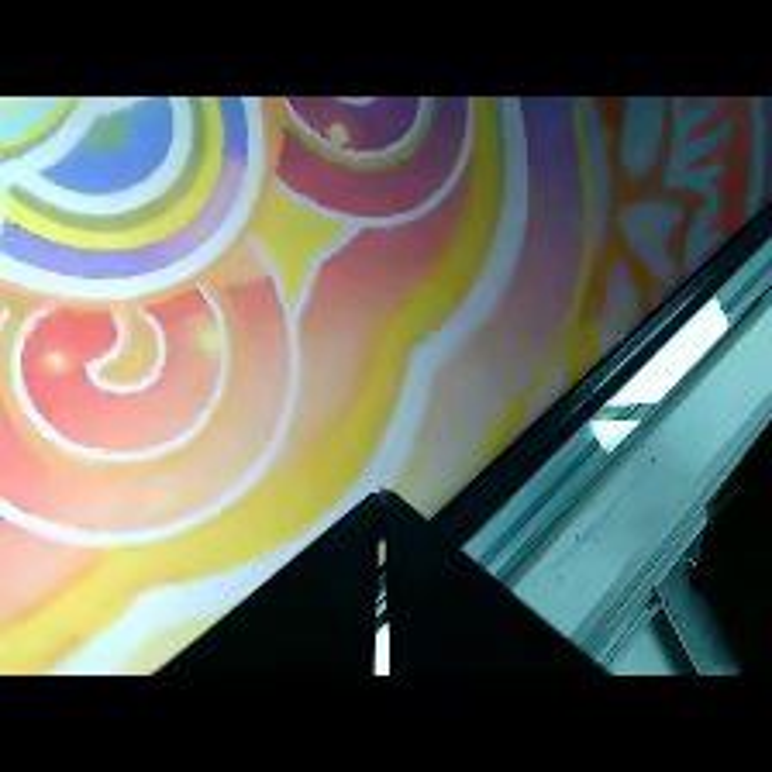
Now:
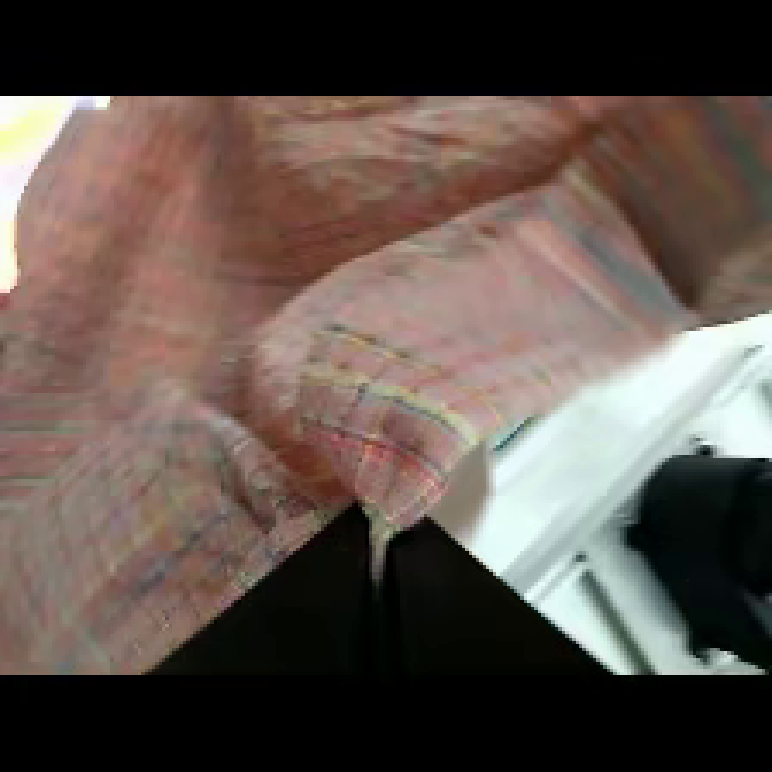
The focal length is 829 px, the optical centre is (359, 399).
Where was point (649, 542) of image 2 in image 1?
[711, 583]
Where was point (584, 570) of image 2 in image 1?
[658, 611]
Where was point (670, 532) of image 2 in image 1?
[732, 574]
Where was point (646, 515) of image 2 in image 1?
[707, 557]
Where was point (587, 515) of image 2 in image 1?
[658, 559]
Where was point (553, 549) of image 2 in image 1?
[632, 593]
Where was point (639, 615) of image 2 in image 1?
[703, 652]
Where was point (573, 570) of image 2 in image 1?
[650, 612]
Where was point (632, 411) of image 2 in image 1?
[691, 459]
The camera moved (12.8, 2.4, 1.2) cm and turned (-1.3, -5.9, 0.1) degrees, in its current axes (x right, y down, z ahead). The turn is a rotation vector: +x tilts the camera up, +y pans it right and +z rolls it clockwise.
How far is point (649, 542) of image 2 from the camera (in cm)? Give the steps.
Match in image 1: (711, 583)
Lens distortion: small
Corrected for the turn = (711, 583) rotated by (1.3, 5.9, -0.1) degrees = (815, 572)
Shift in x = 815 - 649 = 166 px
Pixels from centre = 815 - 359 = 456 px
Depth = (focal length · move right - pixels from centre · move ahead) / shift = (829 · 12.8 - 456 · 1.2) / 166 = (10611.2 - 547.2) / 166 = 10064 / 166 = 60.6 cm
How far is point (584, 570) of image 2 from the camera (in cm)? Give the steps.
Match in image 1: (658, 611)
Lens distortion: small
Corrected for the turn = (658, 611) rotated by (1.3, 5.9, -0.1) degrees = (757, 599)
Shift in x = 757 - 584 = 173 px
Pixels from centre = 757 - 359 = 398 px
Depth = (focal length · move right - pixels from centre · move ahead) / shift = (829 · 12.8 - 398 · 1.2) / 173 = (10611.2 - 477.6) / 173 = 10133.6 / 173 = 58.6 cm
